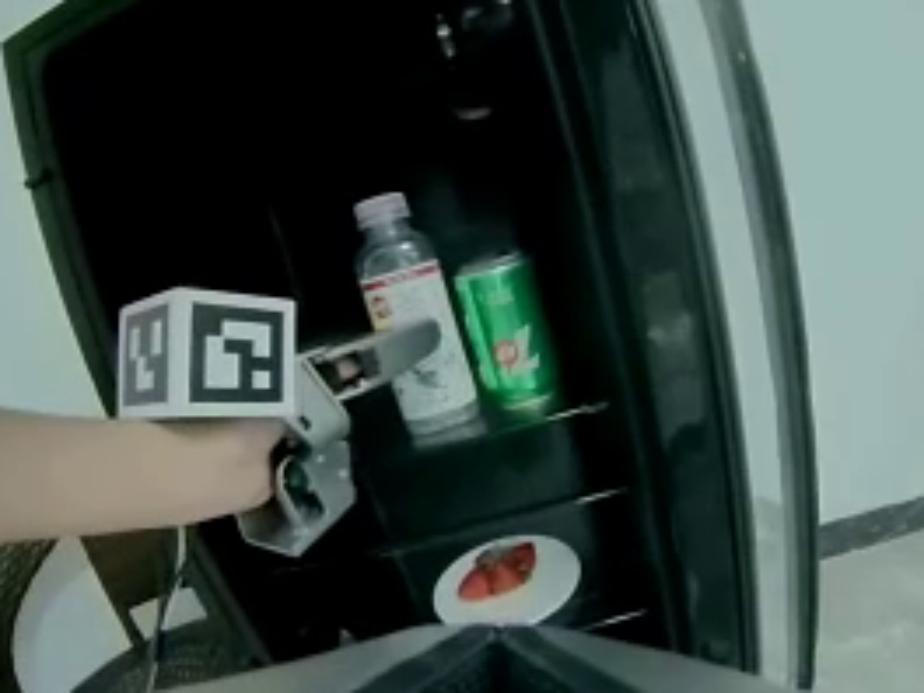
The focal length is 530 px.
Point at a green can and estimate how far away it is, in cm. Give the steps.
Pixel: (502, 316)
Edge pixels: (489, 260), (525, 410)
Apparent span = √((525 − 489)² + (410 − 260)²) = 154 px
Physical span ≈ 11.4 cm
Depth = focal length × physical span / apparent span = 530 × 11.4 / 154 = 39.2 cm
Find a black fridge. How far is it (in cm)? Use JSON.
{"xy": [502, 29], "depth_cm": 29.4}
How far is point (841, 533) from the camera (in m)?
0.959
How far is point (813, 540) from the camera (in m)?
0.625
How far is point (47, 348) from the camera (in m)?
0.811
